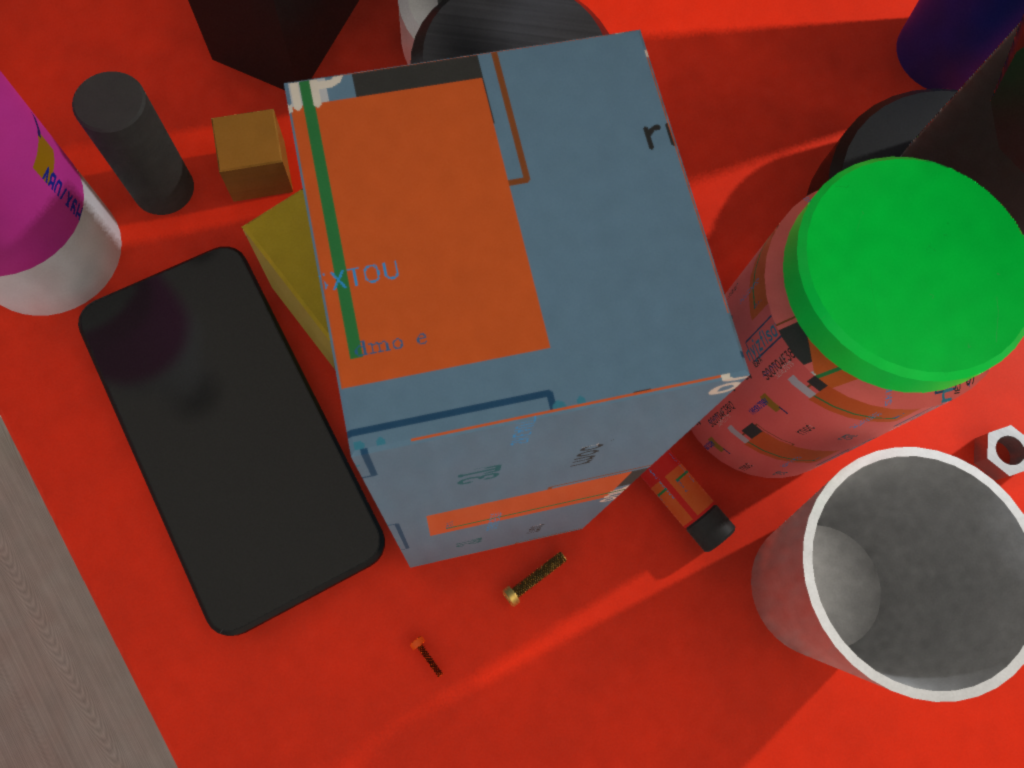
[request] closer to camera: the bolt located at (533, 579) or the jar located at (867, 314)?
[reply] The jar
[request] What's the depth of the nut located at (990, 456) in this frame? A rough figure will do. Don't use digits.
[reply] Fourteen inches
[request] what depth is the surface at (212, 434) at
A rough figure will do. Don't use digits.
[reply] Fourteen inches
[request] If you measured straight from the jar located at (867, 314) to the cup located at (901, 576) with a ruler, what would you get? A rough figure will do. Don't use digits.
[reply] Six inches
[request] What's the depth to the cup located at (901, 576)? A rough figure will do. Don't use digits.
[reply] Thirteen inches
[request] How far into the scene is the surface at (260, 531), counting from the camera? A rough figure will do. Don't use digits.
[reply] Thirteen inches
[request] nearer the camera? the surface at (98, 767) or the surface at (147, 176)
[reply] The surface at (147, 176)
